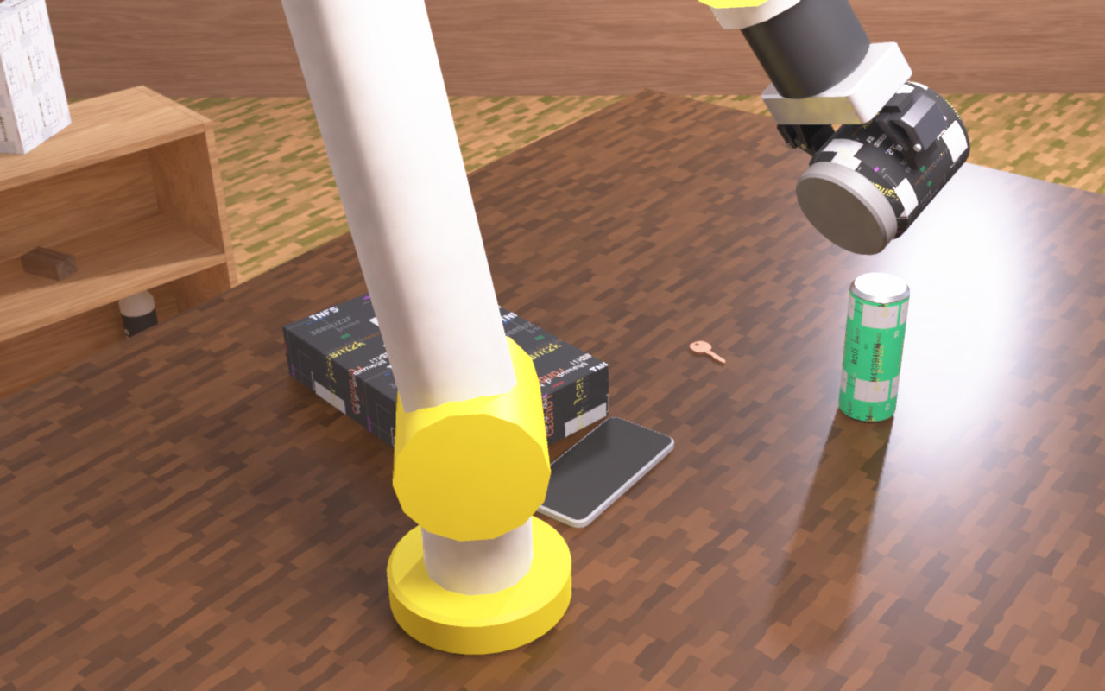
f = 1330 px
(1) From the camera, how far is the jar @ (876,180)?
A. 84.3 cm
B. 37.5 cm
C. 56.2 cm
D. 25.0 cm
Solution: A
(2) If I'm looking through this camera, how far away is the key @ (704,350)?
A. 69.5 cm
B. 264.9 cm
C. 135.7 cm
D. 35.6 cm
Solution: C
(3) Has the can @ (874,347) got more than 220 cm of space between it and the camera?
A. Yes
B. No
Solution: B
(4) distance camera the spot at (240,39)
A. 812.5 cm
B. 2399.1 cm
C. 472.9 cm
D. 1396.2 cm
Solution: C
(5) Camera-to-phone @ (601,470) range?
A. 66.3 cm
B. 117.2 cm
Solution: B
(6) The spot at (676,510) and the spot at (781,159): which one is nearer to the camera?
A. the spot at (676,510)
B. the spot at (781,159)
Solution: A
(7) Distance of the spot at (609,392) from the lens?
A. 64.4 cm
B. 129.7 cm
Solution: B
